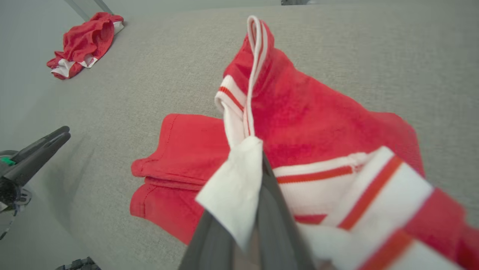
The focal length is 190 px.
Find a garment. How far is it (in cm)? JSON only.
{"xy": [88, 38], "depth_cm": 41.7}
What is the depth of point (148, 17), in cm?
47.0
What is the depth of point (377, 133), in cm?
15.2
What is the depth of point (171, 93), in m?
0.280
